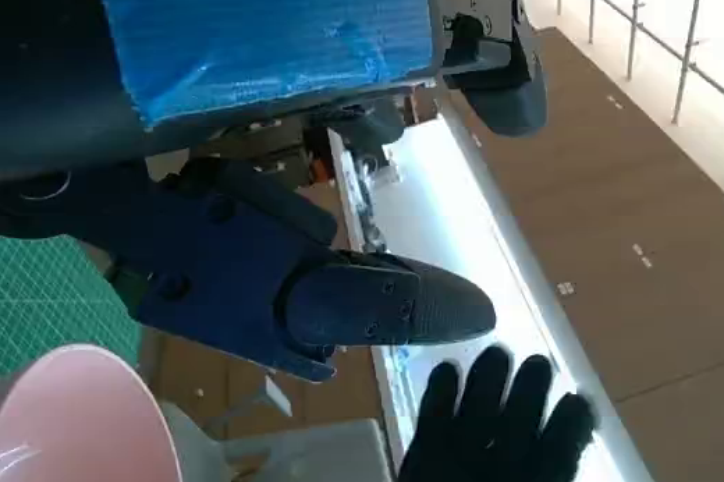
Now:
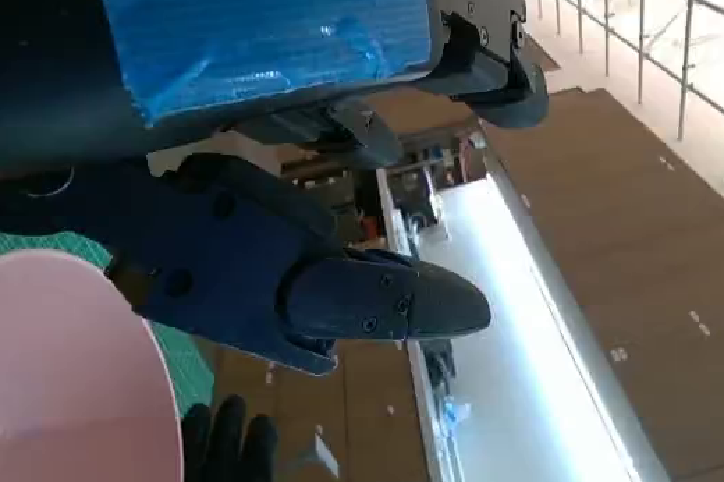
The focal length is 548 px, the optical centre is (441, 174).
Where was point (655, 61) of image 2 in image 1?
[606, 0]
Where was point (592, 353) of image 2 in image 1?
[540, 287]
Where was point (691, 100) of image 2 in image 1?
[640, 39]
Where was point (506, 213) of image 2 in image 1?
[457, 154]
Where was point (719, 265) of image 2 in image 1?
[662, 201]
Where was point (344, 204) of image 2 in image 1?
[291, 146]
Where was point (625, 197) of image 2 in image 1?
[575, 135]
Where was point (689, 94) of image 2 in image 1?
[639, 32]
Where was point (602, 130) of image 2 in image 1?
[553, 69]
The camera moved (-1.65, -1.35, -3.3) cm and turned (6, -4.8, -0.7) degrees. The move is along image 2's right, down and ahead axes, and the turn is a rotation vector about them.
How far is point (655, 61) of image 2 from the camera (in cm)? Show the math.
Match in image 1: (606, 0)
Lens distortion: small
Without the rotation = (606, 0) rotated by (-6, 4.8, 0.7) degrees = (654, 60)
Shift in x = 654 - 655 = -1 px, too small to triangulate
Estimated depth ≈ 387.5 cm
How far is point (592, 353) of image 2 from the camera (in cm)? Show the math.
Match in image 1: (540, 287)
Lens distortion: small
Without the rotation = (540, 287) rotated by (-6, 4.8, 0.7) degrees = (590, 353)
Shift in x = 590 - 592 = -2 px, too small to triangulate
Estimated depth ≈ 225.2 cm
